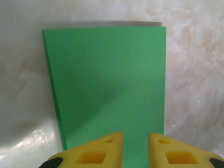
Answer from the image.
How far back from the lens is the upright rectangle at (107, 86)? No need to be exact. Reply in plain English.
12 cm from the camera.
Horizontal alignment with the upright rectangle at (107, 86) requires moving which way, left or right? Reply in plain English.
That's left.
